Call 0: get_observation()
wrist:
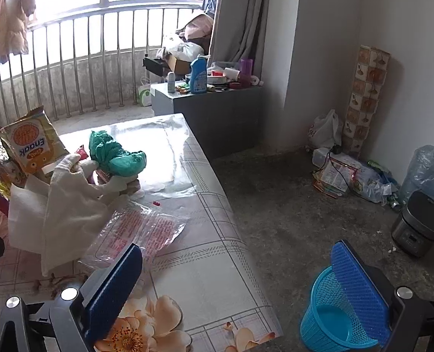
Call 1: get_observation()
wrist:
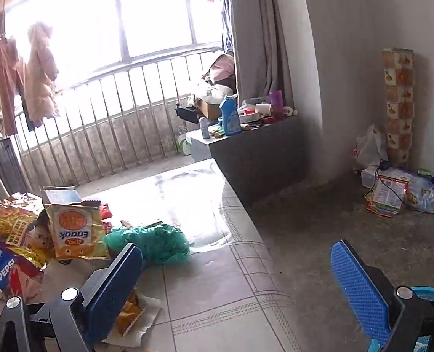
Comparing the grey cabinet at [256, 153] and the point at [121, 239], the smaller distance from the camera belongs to the point at [121, 239].
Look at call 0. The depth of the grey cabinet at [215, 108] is 47 in.
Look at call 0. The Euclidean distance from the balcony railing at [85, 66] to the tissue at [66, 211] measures 91 in.
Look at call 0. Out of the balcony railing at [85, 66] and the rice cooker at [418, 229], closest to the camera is the rice cooker.
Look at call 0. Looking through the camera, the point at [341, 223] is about 38 in away.
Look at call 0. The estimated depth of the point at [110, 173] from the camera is 13 in.
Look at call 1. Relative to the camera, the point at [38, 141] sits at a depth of 79 in.
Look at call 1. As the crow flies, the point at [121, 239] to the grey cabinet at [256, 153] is 40 in.
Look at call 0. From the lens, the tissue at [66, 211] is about 9 in away.
